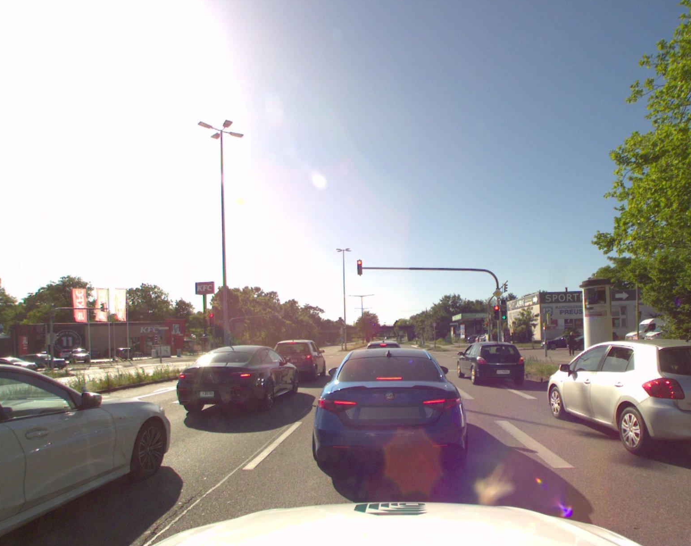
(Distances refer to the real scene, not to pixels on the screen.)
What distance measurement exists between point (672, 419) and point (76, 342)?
80.6 meters

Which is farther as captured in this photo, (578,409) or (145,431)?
(578,409)

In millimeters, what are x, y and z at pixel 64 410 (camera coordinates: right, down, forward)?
(-2474, 1219, 3949)

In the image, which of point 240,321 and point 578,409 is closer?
point 578,409

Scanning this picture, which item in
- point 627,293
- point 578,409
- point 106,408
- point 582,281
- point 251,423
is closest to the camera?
point 106,408

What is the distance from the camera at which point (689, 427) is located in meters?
4.52

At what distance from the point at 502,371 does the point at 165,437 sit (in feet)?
35.6

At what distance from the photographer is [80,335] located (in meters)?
71.1

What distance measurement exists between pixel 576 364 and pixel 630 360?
5.76 feet

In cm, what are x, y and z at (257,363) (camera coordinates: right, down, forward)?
(-188, 197, 950)

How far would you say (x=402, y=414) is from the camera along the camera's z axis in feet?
14.7

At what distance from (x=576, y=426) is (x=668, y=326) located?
12046 millimetres

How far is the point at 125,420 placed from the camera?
4.56 meters

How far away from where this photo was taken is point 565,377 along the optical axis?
7.43 meters

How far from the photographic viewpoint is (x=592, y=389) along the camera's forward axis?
20.6 ft

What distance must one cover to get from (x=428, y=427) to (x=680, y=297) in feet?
49.5

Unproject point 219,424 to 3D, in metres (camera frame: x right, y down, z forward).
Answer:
(-2.32, 2.80, 8.02)

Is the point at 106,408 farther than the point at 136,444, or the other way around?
the point at 136,444

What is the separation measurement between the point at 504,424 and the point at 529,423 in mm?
446

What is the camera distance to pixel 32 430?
137 inches

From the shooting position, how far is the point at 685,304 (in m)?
13.8

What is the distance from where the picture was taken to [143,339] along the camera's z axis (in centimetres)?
7605

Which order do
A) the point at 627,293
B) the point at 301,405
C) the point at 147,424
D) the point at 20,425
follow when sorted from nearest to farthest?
1. the point at 20,425
2. the point at 147,424
3. the point at 301,405
4. the point at 627,293
